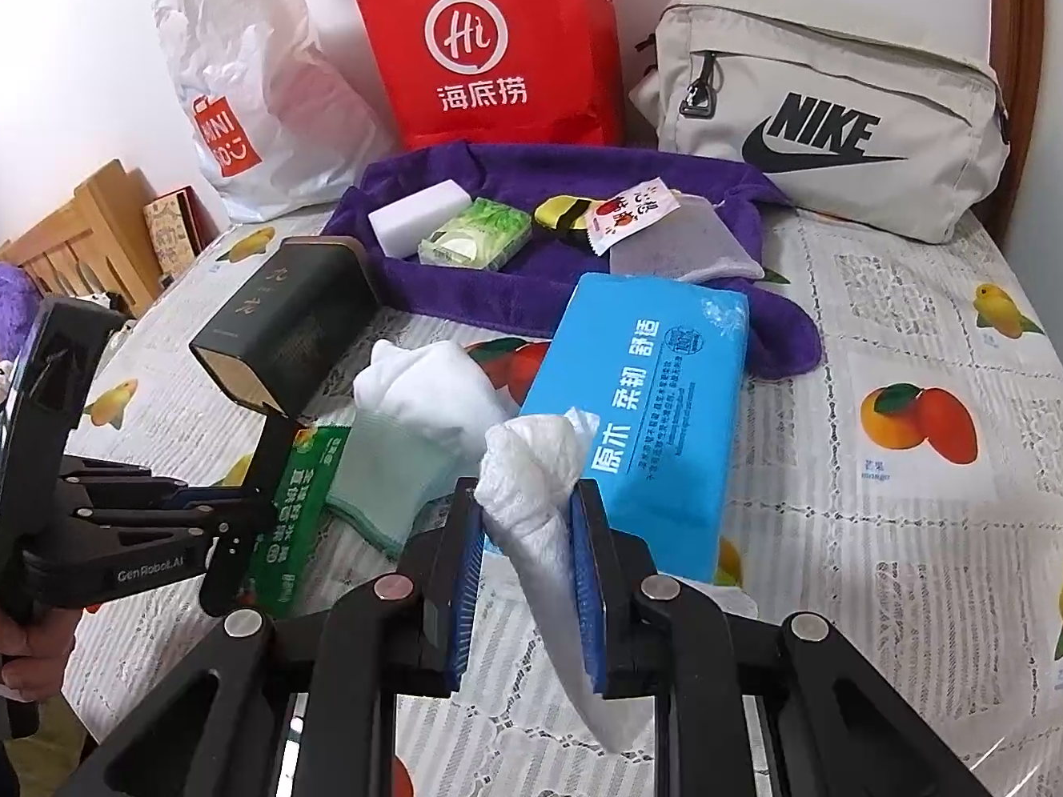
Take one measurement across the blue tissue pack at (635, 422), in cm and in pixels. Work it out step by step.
Actual size ≈ 8.4 cm
Opposite edges: (523, 406), (732, 437)
Size in the image = √((732 − 523)² + (437 − 406)²) = 211 px
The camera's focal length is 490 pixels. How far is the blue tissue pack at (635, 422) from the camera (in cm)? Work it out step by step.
Distance = focal length × actual size / size in the image = 490 × 8.4 / 211 = 19.5 cm
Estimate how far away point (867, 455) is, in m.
0.207
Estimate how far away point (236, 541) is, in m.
0.198
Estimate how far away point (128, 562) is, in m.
0.125
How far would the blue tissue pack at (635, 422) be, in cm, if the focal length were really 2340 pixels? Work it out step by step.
Distance = focal length × actual size / size in the image = 2340 × 8.4 / 211 = 93.2 cm
